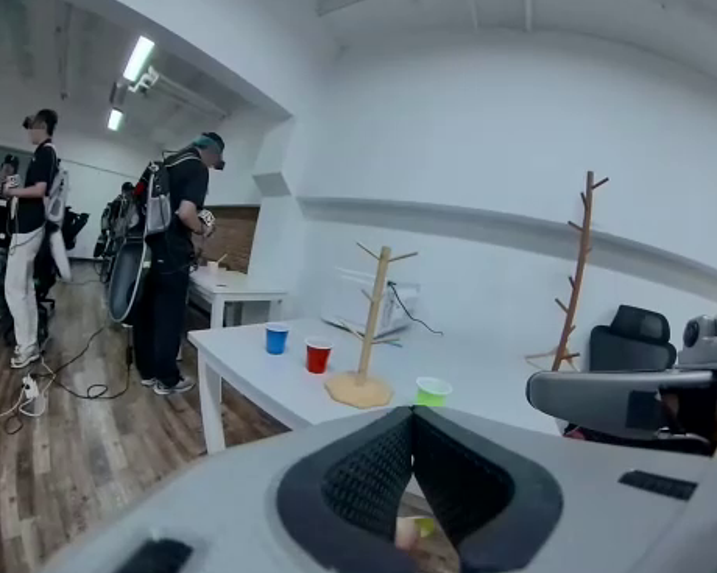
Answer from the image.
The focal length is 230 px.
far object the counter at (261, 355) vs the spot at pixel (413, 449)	the counter at (261, 355)
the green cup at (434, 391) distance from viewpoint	41.6 centimeters
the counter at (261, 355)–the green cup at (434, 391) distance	46.0 centimeters
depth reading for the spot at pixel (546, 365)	91.2 centimeters
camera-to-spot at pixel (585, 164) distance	80.9 centimeters
